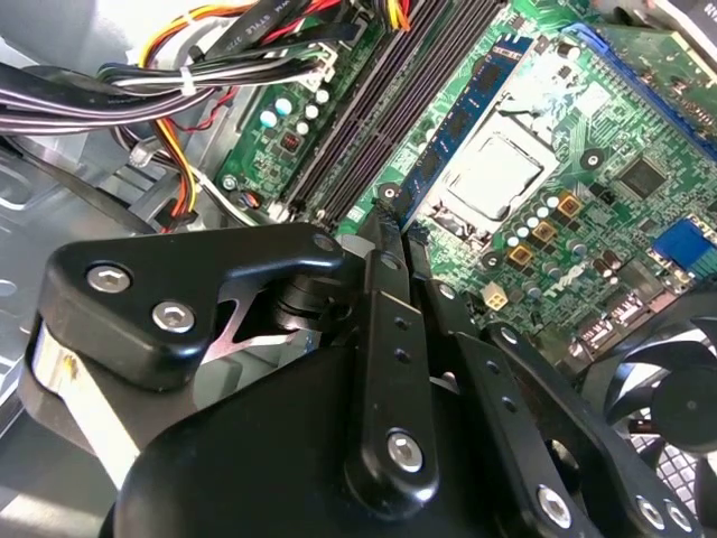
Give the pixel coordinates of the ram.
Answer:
(454, 122)

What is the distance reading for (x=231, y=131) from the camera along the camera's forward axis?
228 millimetres

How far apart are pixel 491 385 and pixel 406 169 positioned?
16.2 cm

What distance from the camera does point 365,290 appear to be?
4.31 inches

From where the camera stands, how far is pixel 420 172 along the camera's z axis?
0.171 meters

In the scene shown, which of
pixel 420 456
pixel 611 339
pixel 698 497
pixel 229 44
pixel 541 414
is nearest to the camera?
pixel 420 456

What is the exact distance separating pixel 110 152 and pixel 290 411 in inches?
7.04

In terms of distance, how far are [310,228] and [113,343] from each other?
60 millimetres

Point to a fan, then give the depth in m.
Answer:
(672, 404), 0.191 m

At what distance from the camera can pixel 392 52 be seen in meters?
0.197

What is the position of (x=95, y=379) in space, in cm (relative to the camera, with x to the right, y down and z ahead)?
(-4.0, 1.7, 6.7)

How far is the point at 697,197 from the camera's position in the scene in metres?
0.236

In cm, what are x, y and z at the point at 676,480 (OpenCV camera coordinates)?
(13.3, 8.9, 18.3)

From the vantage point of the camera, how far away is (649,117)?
21.5 centimetres

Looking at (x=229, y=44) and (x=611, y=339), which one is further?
(x=611, y=339)

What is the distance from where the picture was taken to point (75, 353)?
2.74 inches

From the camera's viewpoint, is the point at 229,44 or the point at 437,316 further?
the point at 229,44

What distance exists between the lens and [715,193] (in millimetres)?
235

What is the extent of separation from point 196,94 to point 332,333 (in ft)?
0.349
